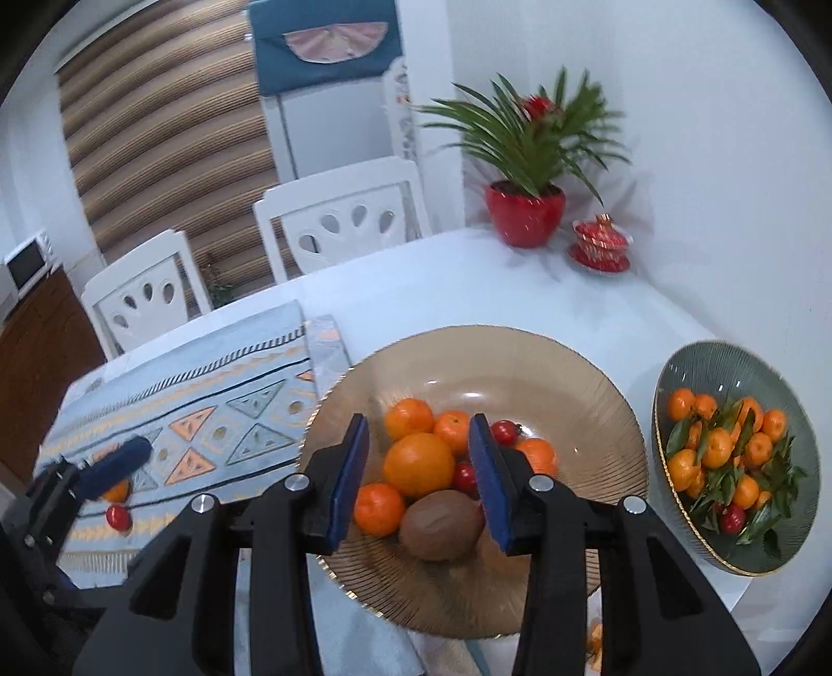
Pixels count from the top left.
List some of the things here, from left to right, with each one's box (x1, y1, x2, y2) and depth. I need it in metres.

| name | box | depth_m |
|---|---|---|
| white chair | [253, 157, 433, 283] | 0.645 |
| orange fruit | [353, 483, 406, 537] | 0.213 |
| orange fruit | [382, 432, 456, 499] | 0.234 |
| orange fruit | [384, 398, 434, 441] | 0.277 |
| green potted plant | [420, 68, 629, 248] | 0.421 |
| orange fruit | [433, 411, 470, 456] | 0.275 |
| red flower pot | [485, 181, 566, 248] | 0.524 |
| red cherry tomato | [490, 420, 518, 447] | 0.272 |
| orange fruit | [515, 438, 559, 478] | 0.231 |
| red saucer | [568, 243, 631, 275] | 0.498 |
| orange fruit | [667, 388, 695, 422] | 0.237 |

